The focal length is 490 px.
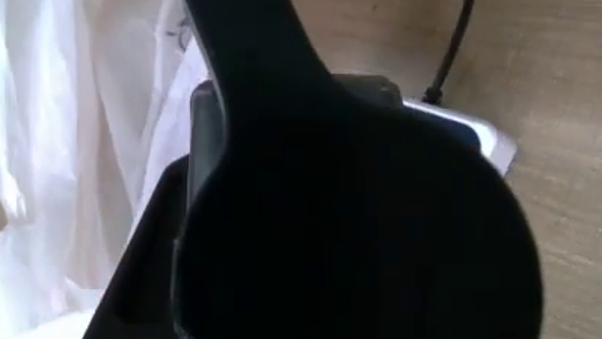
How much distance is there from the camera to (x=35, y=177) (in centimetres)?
36.2

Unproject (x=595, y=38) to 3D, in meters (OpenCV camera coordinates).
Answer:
(0.138, -0.062, 0.258)

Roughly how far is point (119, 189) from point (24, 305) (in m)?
0.112

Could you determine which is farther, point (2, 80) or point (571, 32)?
point (2, 80)

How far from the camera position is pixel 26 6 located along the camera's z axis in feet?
1.082

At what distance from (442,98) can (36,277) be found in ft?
1.027

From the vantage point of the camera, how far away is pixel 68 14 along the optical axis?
0.352 m

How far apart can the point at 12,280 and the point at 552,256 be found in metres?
0.353

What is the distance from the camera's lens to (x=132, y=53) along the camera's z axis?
0.381 m

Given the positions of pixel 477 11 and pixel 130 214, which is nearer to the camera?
pixel 477 11

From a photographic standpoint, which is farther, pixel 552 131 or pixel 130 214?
pixel 130 214

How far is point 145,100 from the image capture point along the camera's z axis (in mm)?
373

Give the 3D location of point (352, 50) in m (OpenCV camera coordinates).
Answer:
(0.030, -0.072, 0.311)

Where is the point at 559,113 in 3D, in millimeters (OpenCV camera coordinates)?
(124, -27, 261)

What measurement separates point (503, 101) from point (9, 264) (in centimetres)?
35.2

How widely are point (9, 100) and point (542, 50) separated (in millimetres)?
341

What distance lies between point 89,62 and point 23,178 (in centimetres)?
10.5

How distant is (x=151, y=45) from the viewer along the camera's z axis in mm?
375

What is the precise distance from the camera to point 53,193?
0.369 metres

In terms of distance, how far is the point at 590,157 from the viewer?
0.833 ft

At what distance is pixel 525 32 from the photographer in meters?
0.271
